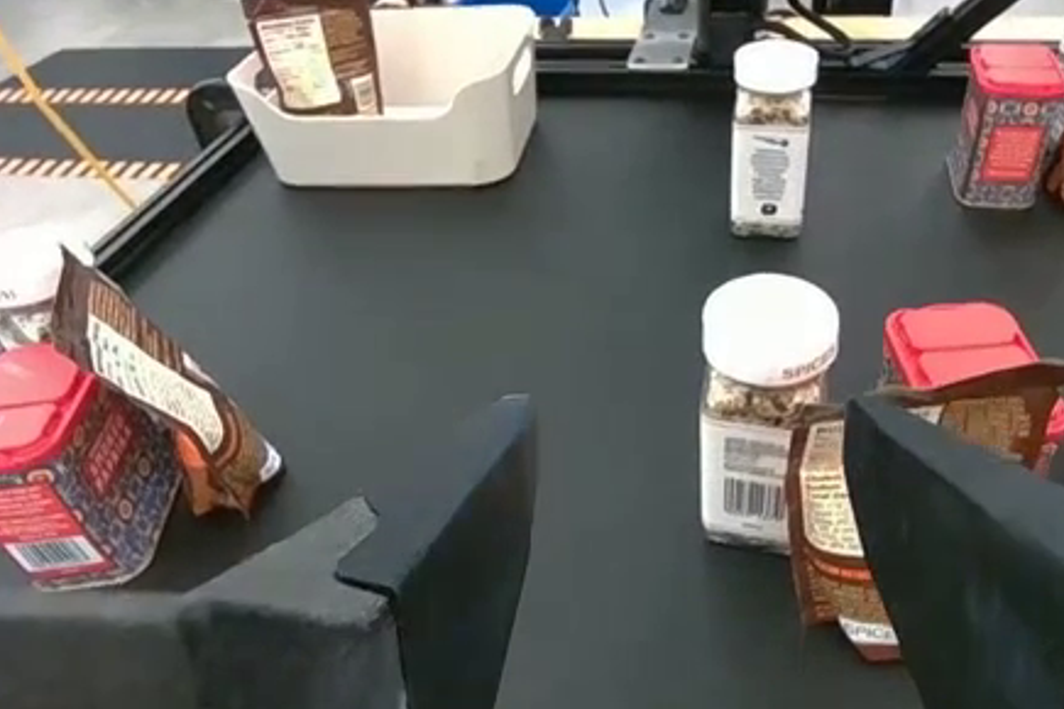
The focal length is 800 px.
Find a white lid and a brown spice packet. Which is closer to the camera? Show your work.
White lid: pixel (769, 314), depth ≈ 26.6 cm
Brown spice packet: pixel (991, 407), depth ≈ 22.9 cm
Compare the depths: 22.9 < 26.6
Closer to the camera: brown spice packet
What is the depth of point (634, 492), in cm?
34.2
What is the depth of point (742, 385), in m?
0.26
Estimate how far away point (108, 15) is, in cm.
379.0
